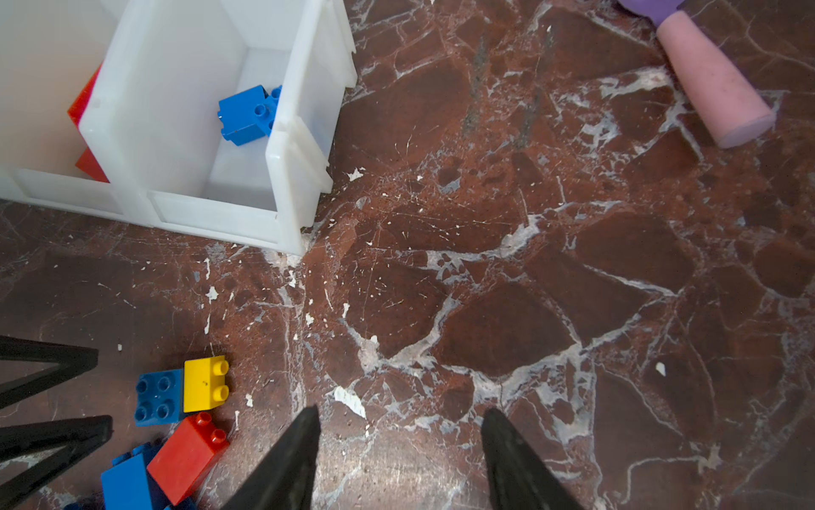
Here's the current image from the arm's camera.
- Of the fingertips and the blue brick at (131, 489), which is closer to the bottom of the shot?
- the blue brick at (131, 489)
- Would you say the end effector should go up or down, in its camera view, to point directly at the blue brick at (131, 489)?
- down
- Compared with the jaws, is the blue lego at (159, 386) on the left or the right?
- left
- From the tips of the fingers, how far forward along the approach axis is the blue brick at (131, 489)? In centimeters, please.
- 4.1 cm
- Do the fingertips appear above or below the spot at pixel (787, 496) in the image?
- above
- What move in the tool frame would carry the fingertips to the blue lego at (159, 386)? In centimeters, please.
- 16.4 cm to the left, 7.4 cm down, 7.3 cm forward
